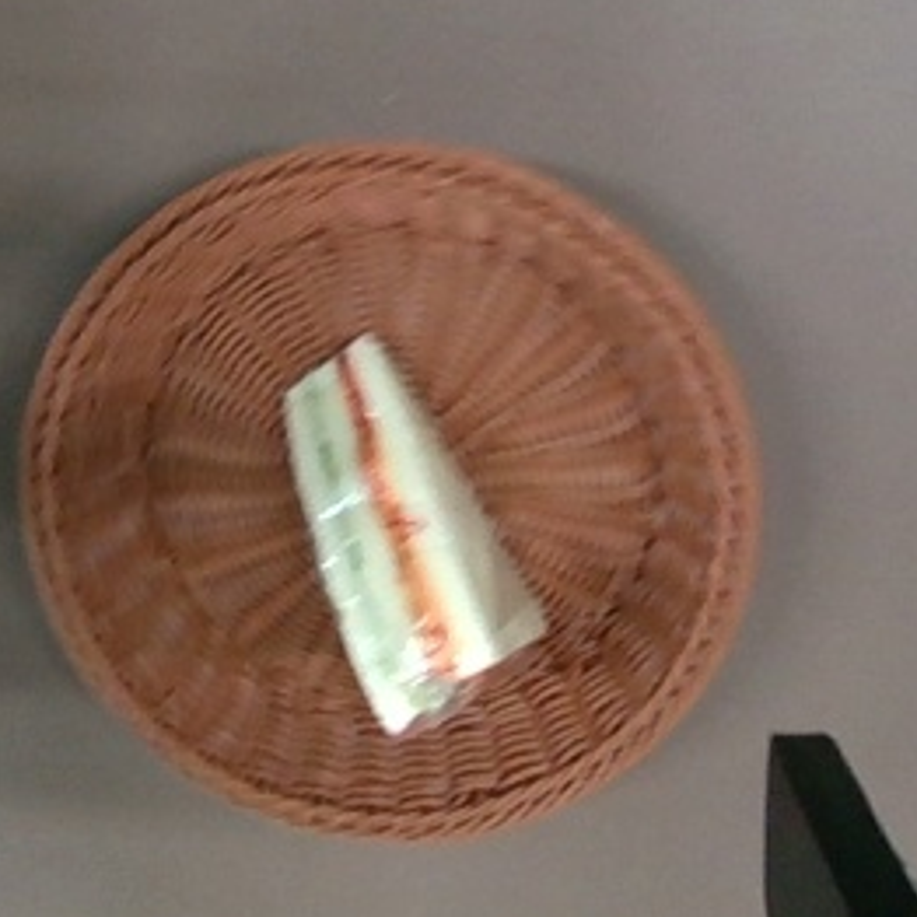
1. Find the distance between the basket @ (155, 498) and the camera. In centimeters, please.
approx. 58.0 cm
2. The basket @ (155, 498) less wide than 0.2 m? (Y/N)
N
